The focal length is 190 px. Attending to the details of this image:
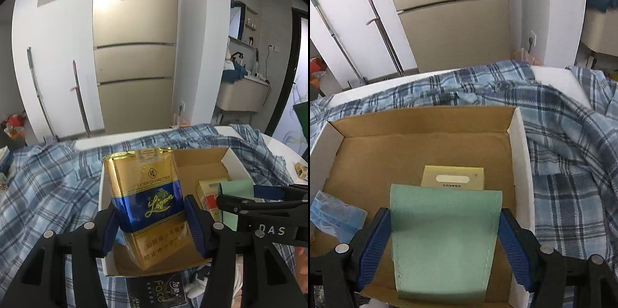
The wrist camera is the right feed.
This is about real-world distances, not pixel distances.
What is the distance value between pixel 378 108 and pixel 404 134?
0.073 metres

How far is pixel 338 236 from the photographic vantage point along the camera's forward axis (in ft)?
0.469

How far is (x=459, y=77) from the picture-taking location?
27.8 cm

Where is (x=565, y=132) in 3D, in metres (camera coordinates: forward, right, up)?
(0.197, 0.119, 0.025)

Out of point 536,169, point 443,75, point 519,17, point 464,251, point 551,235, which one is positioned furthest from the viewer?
point 519,17

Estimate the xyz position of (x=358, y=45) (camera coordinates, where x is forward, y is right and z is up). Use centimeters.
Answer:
(120.1, -83.4, 91.2)

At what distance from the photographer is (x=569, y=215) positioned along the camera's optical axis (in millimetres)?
162

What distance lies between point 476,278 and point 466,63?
3.433 ft

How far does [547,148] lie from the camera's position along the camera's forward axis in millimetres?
201

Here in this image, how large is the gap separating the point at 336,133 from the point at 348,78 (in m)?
1.676

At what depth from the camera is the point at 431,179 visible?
0.169 metres

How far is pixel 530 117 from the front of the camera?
0.222m

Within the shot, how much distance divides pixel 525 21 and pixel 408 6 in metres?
0.887

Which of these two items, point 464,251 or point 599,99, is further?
point 599,99

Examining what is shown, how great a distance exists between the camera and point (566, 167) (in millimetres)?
188

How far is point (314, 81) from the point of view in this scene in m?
0.992

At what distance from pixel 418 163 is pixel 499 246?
121mm

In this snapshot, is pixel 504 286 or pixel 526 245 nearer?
pixel 526 245

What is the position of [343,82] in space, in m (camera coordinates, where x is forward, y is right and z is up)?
(1.483, -1.148, 0.719)

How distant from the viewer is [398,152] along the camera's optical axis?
0.215 metres

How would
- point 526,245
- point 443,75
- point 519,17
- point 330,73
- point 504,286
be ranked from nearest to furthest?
1. point 526,245
2. point 504,286
3. point 443,75
4. point 519,17
5. point 330,73

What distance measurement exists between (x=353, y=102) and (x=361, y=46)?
1.390m
